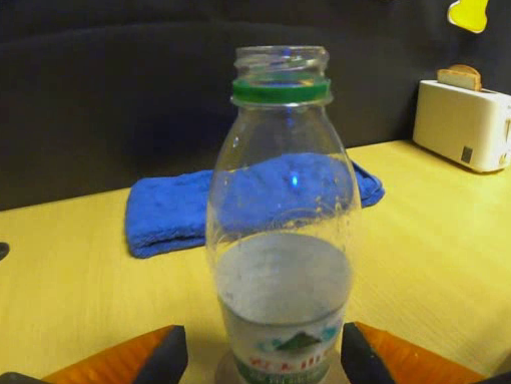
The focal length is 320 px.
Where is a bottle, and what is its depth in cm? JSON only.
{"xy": [286, 187], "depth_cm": 10.1}
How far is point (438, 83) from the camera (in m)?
0.536
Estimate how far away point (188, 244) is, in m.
0.319
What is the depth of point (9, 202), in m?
0.381
